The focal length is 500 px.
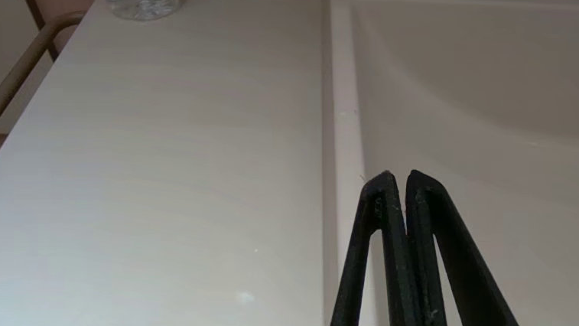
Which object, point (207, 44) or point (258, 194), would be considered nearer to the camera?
point (258, 194)

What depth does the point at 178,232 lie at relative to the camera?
1.048ft

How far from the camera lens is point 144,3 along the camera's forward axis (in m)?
0.507

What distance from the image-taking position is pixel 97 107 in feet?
1.364

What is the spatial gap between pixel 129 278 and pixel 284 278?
3.49 inches

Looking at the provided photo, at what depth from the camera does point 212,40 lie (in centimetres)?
49.2

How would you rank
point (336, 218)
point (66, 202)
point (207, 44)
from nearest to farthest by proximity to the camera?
point (336, 218) → point (66, 202) → point (207, 44)

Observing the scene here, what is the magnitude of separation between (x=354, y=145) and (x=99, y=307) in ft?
0.546

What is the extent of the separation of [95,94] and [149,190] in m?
0.124

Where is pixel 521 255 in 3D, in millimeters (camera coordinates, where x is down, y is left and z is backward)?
(73, -182, -366)

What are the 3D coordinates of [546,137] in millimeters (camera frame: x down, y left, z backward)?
(-26, -250, -461)

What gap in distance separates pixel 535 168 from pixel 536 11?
0.138 metres

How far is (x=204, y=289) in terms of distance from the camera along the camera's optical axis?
0.943 feet

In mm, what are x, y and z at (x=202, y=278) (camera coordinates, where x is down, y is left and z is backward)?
(67, 50, -293)

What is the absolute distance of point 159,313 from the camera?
0.277m

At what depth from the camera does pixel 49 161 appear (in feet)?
1.215

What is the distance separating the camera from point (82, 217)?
1.085 feet

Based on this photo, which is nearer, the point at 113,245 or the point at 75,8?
the point at 113,245

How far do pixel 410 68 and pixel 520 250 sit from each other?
0.186m

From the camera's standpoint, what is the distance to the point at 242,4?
54.2 centimetres

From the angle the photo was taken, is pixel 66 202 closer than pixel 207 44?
Yes

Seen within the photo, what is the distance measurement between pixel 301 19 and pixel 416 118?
162mm

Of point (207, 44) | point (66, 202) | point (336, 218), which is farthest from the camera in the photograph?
point (207, 44)
